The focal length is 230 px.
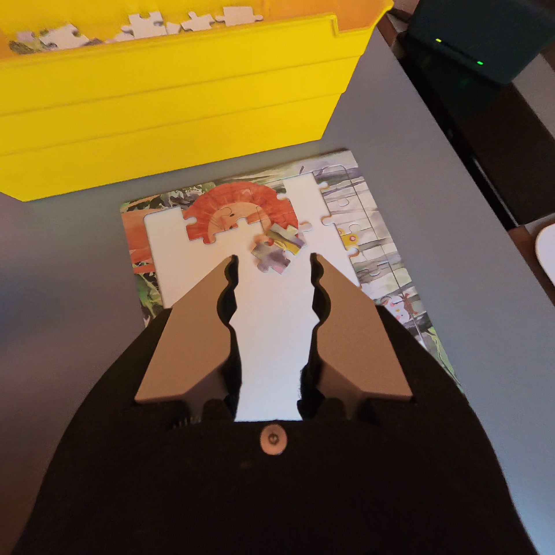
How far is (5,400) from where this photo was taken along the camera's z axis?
158 millimetres

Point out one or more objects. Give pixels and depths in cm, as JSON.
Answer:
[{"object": "counter", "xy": [420, 192], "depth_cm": 22.0}, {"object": "yellow bin", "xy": [168, 99], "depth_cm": 14.1}]

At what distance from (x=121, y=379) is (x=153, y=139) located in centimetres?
16.9

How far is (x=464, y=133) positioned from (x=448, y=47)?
0.345 ft

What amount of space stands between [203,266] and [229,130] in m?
0.107

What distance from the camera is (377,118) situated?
23.6 cm

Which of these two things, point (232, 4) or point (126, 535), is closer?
point (126, 535)

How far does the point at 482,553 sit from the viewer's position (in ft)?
0.120

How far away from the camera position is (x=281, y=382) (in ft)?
0.566

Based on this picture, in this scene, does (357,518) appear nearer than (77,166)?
Yes

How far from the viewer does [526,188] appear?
22.9 centimetres

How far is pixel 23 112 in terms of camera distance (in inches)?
4.88

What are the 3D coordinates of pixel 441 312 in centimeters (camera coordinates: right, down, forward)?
(13.7, 2.9, 19.4)

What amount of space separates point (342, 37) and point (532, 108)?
27.2cm

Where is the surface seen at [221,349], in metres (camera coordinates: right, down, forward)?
(-0.018, 0.023, 0.075)

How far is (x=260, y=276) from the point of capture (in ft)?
0.625

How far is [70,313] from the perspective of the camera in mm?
174

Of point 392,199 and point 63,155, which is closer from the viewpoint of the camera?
point 63,155
